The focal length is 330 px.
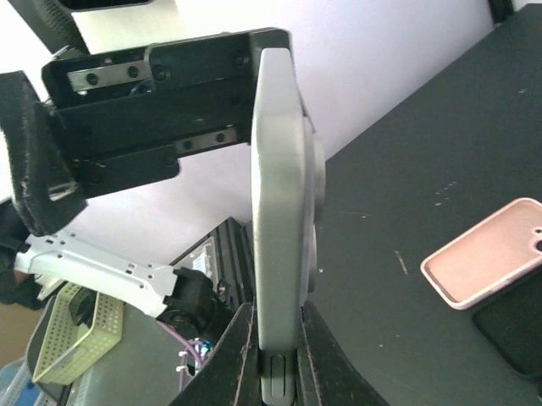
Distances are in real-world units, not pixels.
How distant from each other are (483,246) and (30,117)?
1.467 feet

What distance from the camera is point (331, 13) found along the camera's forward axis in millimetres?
624

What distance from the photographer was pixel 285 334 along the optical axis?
0.06 metres

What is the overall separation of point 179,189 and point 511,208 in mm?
618

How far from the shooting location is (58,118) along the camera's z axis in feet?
0.52

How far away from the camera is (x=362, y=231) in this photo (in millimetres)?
533

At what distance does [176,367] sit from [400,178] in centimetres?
52.1

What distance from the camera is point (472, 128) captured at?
520 mm

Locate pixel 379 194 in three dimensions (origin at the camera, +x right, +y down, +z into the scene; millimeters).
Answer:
(189, -17, 558)

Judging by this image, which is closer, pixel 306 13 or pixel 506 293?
pixel 506 293

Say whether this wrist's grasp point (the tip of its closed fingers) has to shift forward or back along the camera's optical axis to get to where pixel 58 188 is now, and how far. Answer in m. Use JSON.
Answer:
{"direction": "forward", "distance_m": 0.050}

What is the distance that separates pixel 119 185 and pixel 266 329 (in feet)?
0.48

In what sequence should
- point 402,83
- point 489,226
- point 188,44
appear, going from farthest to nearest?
point 402,83 → point 489,226 → point 188,44

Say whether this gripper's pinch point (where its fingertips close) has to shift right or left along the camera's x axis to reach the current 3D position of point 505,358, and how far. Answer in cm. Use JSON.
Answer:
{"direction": "right", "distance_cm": 22.6}

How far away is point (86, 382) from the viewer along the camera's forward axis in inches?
30.05

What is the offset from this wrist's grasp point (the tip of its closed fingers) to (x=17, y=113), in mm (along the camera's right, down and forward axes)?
(-96, -67, 26)

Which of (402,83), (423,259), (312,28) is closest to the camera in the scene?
(423,259)

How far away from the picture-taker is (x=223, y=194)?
31.12 inches

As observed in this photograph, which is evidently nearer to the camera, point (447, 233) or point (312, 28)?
point (447, 233)

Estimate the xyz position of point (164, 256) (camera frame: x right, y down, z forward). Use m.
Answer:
(-0.267, 0.137, 0.859)

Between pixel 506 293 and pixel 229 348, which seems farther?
pixel 506 293

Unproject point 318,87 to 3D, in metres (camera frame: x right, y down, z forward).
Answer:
(0.108, -0.245, 0.695)

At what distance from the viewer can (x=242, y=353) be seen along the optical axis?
6.3 centimetres

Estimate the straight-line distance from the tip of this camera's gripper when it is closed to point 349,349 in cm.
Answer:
37.7

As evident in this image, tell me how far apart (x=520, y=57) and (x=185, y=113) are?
0.63 metres

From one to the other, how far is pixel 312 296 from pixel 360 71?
0.48m

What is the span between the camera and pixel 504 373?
1.022 feet
